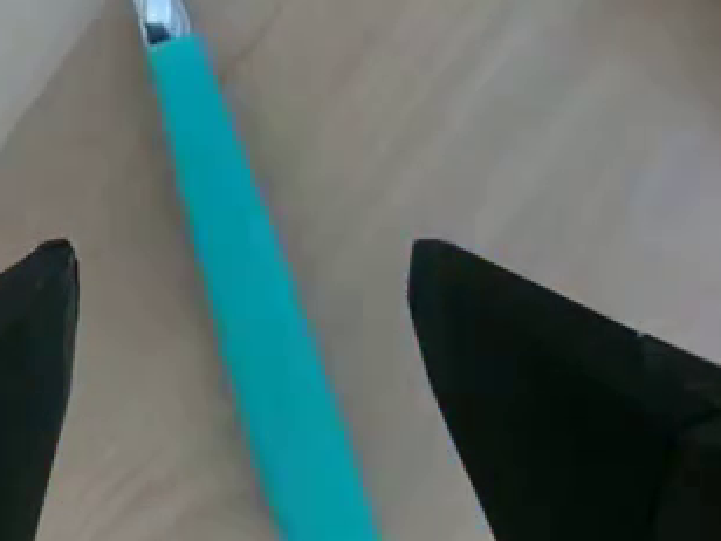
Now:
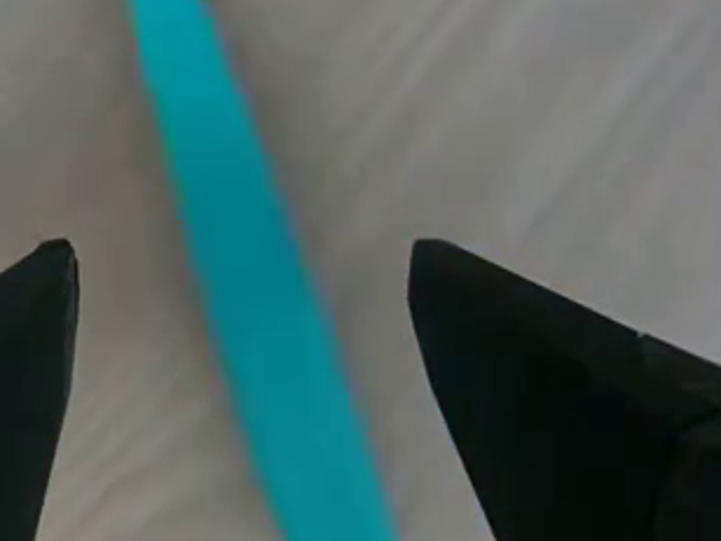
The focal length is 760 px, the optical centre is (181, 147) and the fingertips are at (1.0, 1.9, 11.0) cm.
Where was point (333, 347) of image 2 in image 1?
[324, 368]
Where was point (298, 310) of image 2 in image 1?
[294, 337]
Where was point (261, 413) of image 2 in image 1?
[263, 427]
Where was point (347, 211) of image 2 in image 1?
[332, 254]
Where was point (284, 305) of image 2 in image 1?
[282, 333]
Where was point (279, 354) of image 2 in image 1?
[278, 376]
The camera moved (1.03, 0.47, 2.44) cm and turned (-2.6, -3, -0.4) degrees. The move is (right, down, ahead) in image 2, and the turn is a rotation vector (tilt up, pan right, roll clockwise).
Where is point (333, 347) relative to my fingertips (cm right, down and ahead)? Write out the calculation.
In image 1: (324, 368)
Lens distortion: small
Without the rotation = (324, 368) rotated by (2.6, 3, 0.4) degrees = (362, 334)
Shift in x = 362 - 333 = 29 px
Pixels from centre = 362 - 181 = 181 px
Depth = (focal length * move right - pixels from centre * move ahead) / shift = (760 * 1.03 - 181 * 2.44) / 29 = (782.8 - 441.64) / 29 = 341.16 / 29 = 11.8 cm
Right of the camera = (x - centre x) * depth / focal length = (333 - 181) * 11.8 / 760 = 2.4 cm
Down from the camera = (y - centre y) * depth / focal length = (347 - 147) * 11.8 / 760 = 3.1 cm
Offset = (right, down, depth) - fingertips = (2.4, 3.1, 11.8) - (1.0, 1.9, 11.0) = (1.4, 1.2, 0.8) cm
Between the fingers? maybe
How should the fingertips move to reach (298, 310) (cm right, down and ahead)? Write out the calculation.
In image 1: (294, 337)
Lens distortion: small
Without the rotation = (294, 337) rotated by (2.6, 3, 0.4) degrees = (332, 303)
Shift in x = 332 - 298 = 34 px
Pixels from centre = 332 - 181 = 151 px
Depth = (focal length * move right - pixels from centre * move ahead) / shift = (760 * 1.03 - 151 * 2.44) / 34 = (782.8 - 368.44) / 34 = 414.36 / 34 = 12.2 cm
Right of the camera = (x - centre x) * depth / focal length = (298 - 181) * 12.2 / 760 = 1.9 cm
Down from the camera = (y - centre y) * depth / focal length = (310 - 147) * 12.2 / 760 = 2.6 cm
Offset = (right, down, depth) - fingertips = (1.9, 2.6, 12.2) - (1.0, 1.9, 11.0) = (0.9, 0.7, 1.2) cm
Between the fingers? maybe
